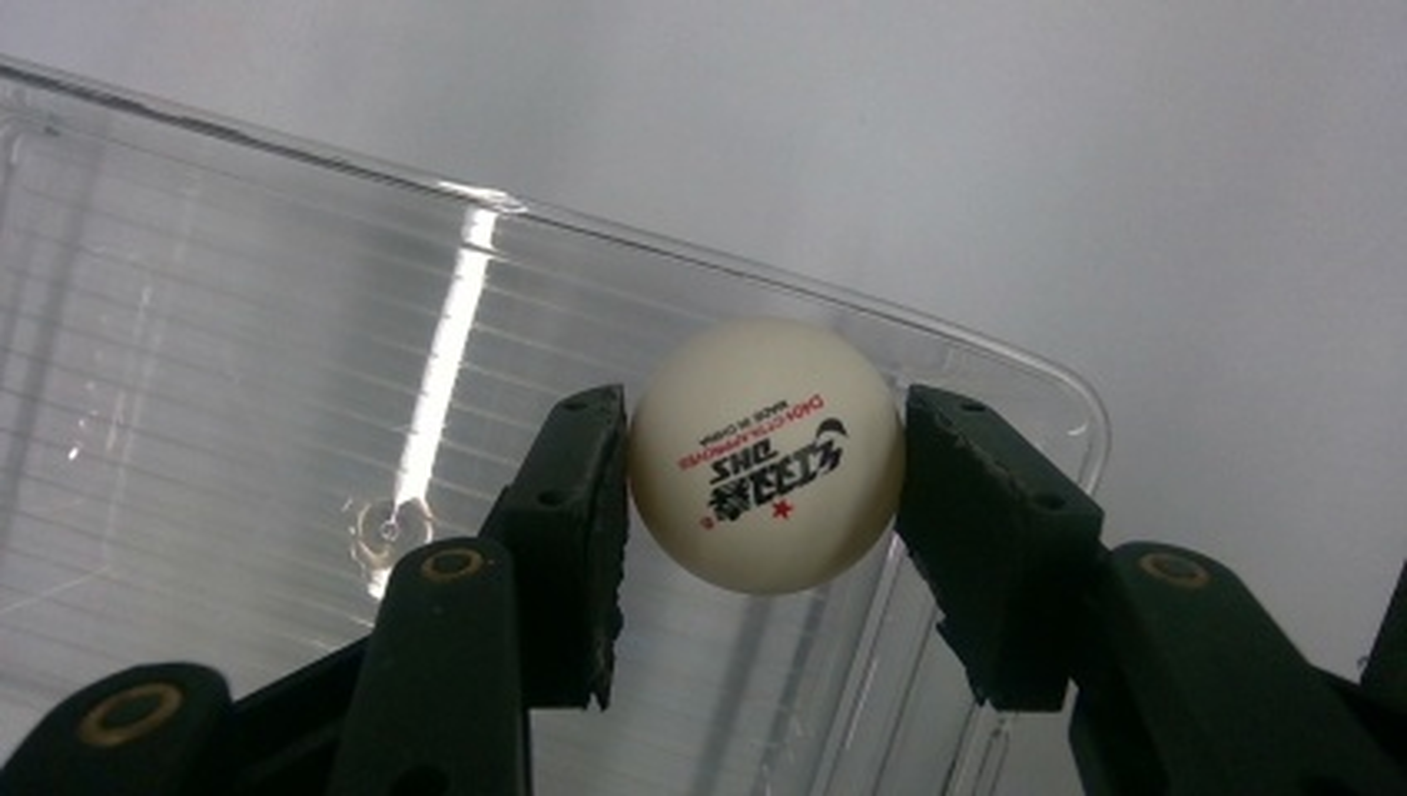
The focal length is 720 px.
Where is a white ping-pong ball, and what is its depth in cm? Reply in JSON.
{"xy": [764, 422], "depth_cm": 7.9}
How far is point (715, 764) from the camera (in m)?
0.195
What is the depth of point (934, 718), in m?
0.195
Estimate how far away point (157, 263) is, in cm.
18.9
